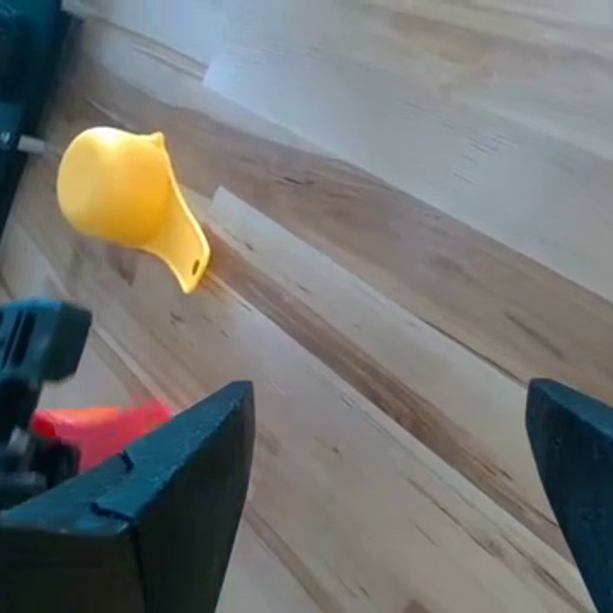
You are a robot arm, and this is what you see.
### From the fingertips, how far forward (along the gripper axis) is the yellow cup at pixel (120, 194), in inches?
8.8 inches.

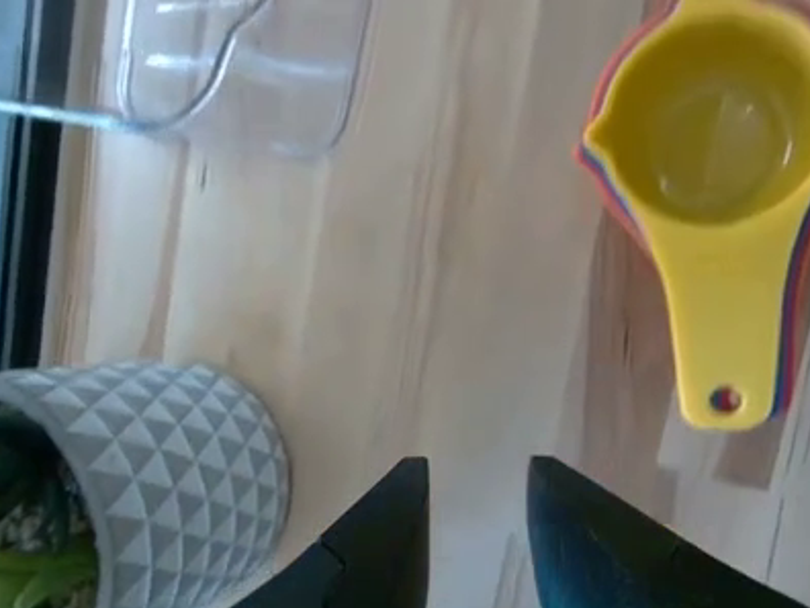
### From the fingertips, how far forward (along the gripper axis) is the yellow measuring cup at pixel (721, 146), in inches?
5.9 inches.

